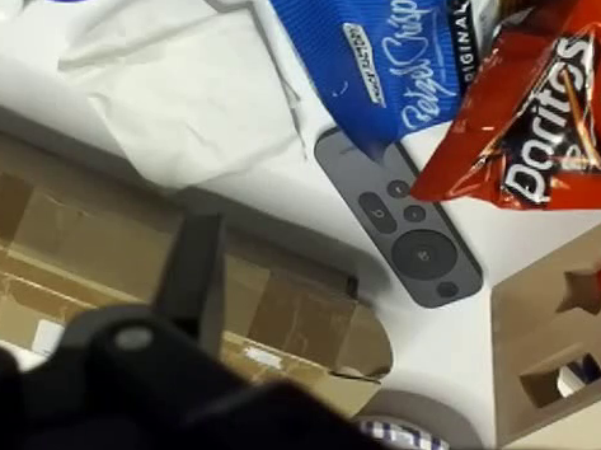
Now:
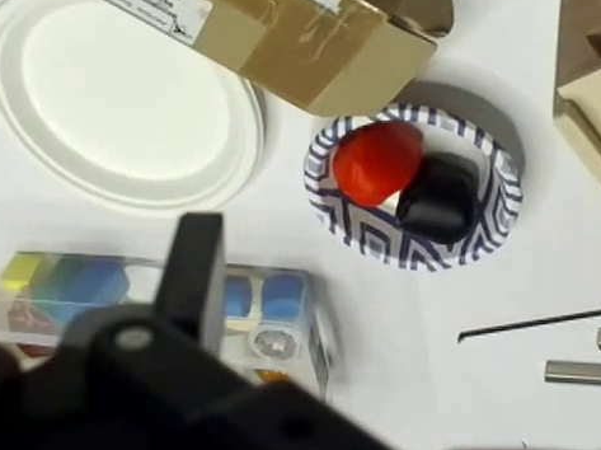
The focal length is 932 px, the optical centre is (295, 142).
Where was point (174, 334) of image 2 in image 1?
on the gripper
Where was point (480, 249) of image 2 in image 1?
out of view
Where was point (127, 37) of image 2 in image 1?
hidden
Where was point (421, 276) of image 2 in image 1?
out of view
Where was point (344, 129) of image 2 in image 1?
hidden
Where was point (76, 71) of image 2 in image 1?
hidden
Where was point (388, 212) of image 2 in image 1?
out of view
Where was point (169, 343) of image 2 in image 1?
on the gripper
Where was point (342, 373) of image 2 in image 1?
out of view
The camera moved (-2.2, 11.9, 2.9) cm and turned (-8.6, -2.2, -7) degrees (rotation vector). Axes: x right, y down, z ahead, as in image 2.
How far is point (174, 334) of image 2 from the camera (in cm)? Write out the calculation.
In image 1: it moves with the camera, so can't triangulate
Depth by eye ≈ 11.6 cm
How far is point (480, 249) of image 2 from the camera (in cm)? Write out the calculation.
In image 1: out of view, so can't triangulate
Depth by eye ≈ 66.1 cm
